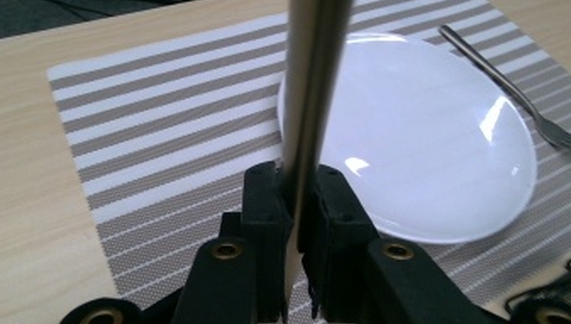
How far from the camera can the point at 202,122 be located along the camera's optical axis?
283 mm

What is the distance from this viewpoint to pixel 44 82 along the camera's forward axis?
282 millimetres

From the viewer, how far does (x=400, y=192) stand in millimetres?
270

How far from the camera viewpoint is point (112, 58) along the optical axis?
306 millimetres

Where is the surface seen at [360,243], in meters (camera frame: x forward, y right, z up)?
(0.080, 0.016, -0.018)

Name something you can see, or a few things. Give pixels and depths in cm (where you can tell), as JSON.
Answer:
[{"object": "striped placemat", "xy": [158, 143], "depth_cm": 26.6}, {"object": "table knife", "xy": [317, 83]}]

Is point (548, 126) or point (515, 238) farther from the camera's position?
point (548, 126)

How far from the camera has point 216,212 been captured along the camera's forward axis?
244 millimetres

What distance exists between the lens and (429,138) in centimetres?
30.2

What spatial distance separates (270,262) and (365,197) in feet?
0.630

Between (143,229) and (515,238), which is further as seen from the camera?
(515,238)

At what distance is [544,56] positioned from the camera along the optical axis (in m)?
0.392

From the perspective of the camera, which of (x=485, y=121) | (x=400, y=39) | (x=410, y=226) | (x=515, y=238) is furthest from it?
(x=400, y=39)

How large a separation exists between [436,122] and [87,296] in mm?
284

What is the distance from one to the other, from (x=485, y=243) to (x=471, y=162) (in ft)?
0.213

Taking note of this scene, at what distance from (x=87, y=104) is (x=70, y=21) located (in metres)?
1.209

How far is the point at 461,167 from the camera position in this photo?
291 millimetres

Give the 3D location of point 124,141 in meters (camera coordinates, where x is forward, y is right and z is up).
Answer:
(0.263, -0.118, 0.015)
